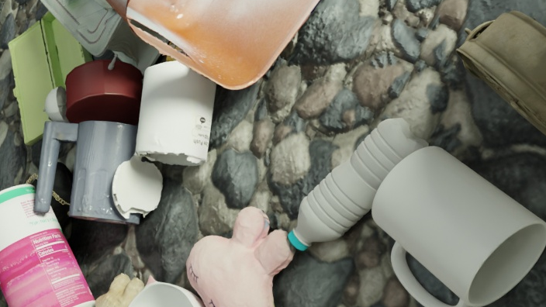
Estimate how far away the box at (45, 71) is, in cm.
97.2
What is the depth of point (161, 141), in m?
0.696
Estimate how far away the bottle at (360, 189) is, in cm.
58.3
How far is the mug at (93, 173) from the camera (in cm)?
78.9
